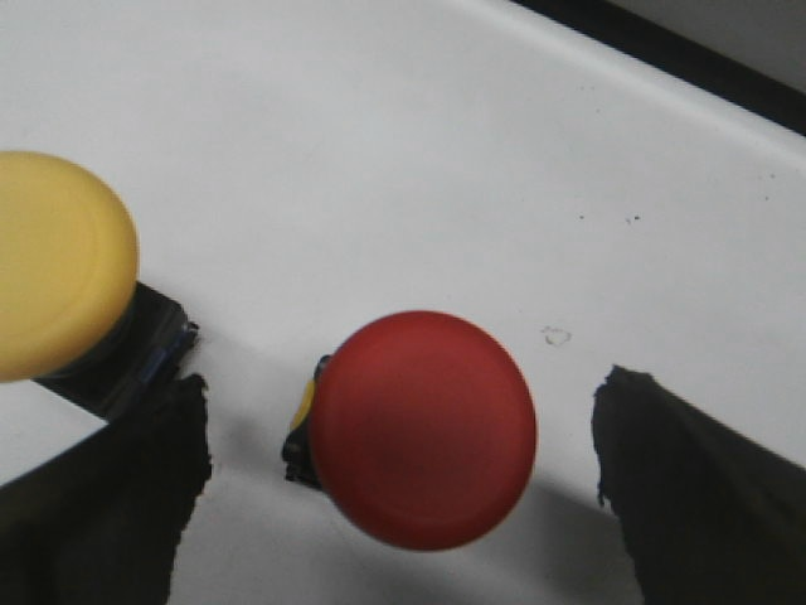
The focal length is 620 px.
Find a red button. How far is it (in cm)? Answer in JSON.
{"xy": [423, 422], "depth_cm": 10.0}
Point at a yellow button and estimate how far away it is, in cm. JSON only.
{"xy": [68, 238], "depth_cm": 10.0}
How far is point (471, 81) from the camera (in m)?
0.218
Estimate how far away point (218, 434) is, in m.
0.166
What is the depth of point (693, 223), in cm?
21.6
